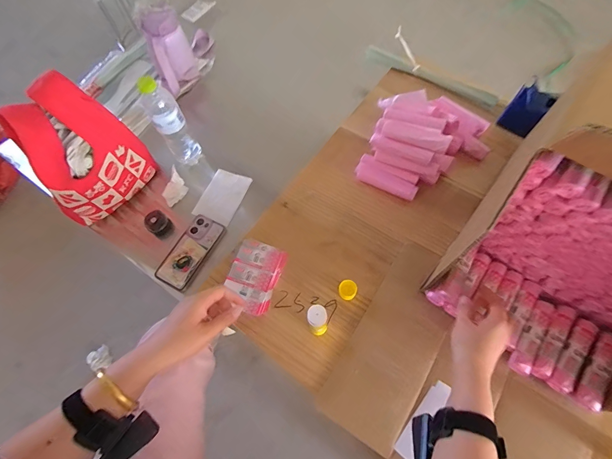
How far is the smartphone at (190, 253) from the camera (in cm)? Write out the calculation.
Edge pixels: (214, 221), (167, 285)
True size parallel to the image plane ≈ 16.9 cm
Size in the image = √((214 − 167)² + (285 − 221)²) = 79 px
Focal length ≈ 330 px
Distance from the camera = focal length × true size ÷ size in the image = 330 × 16.9 ÷ 79 = 70.6 cm
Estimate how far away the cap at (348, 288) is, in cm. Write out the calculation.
Edge pixels: (347, 279), (347, 301)
True size parallel to the image plane ≈ 3.9 cm
Size in the image = 301 − 279 = 22 px
Distance from the camera = focal length × true size ÷ size in the image = 330 × 3.9 ÷ 22 = 58.5 cm
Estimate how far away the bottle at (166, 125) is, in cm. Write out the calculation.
Edge pixels: (139, 77), (197, 163)
True size parallel to the image plane ≈ 22.4 cm
Size in the image = √((197 − 139)² + (163 − 77)²) = 104 px
Distance from the camera = focal length × true size ÷ size in the image = 330 × 22.4 ÷ 104 = 71.1 cm
